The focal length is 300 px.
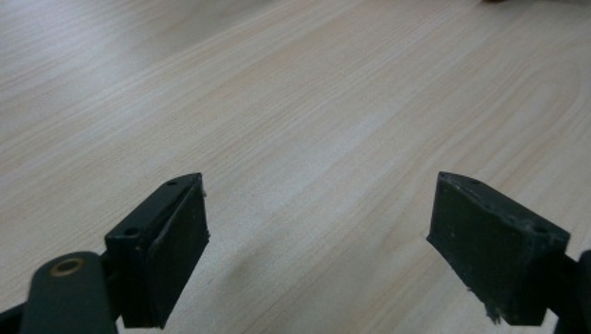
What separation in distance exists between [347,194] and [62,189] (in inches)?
5.14

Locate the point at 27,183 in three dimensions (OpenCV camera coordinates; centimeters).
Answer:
(-12.4, 0.7, 13.9)

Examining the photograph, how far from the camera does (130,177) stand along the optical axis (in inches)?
5.55

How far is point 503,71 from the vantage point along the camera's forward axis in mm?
179

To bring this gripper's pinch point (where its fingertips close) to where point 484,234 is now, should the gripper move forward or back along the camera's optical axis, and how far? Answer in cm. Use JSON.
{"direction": "back", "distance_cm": 4.3}

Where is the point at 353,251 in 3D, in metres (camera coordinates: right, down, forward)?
(0.024, 0.034, 0.124)

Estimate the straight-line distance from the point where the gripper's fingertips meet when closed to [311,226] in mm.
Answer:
24

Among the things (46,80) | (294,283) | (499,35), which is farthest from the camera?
(499,35)

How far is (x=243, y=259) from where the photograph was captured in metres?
0.122

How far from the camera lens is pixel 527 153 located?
148 millimetres

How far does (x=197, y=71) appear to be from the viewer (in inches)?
6.97

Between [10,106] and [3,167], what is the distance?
1.64 inches

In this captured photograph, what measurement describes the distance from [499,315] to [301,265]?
0.225 ft

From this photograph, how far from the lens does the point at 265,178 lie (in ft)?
0.462

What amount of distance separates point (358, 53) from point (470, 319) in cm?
14.9

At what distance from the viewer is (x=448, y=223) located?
0.082 meters

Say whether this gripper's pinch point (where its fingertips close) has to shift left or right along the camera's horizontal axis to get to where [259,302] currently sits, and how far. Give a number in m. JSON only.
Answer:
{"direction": "left", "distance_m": 0.023}

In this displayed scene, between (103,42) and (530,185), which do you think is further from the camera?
(103,42)

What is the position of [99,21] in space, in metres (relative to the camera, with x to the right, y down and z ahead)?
(-0.132, -0.098, 0.202)

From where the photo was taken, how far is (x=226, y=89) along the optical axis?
6.68 inches

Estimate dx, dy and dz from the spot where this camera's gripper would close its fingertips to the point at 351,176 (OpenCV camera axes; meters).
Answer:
(0.017, -0.003, 0.028)

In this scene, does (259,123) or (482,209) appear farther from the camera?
(259,123)

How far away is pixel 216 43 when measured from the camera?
0.190 m

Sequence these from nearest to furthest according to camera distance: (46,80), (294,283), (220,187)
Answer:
(294,283) < (220,187) < (46,80)

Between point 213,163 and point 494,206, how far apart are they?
11.4 cm

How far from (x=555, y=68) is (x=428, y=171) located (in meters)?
0.117
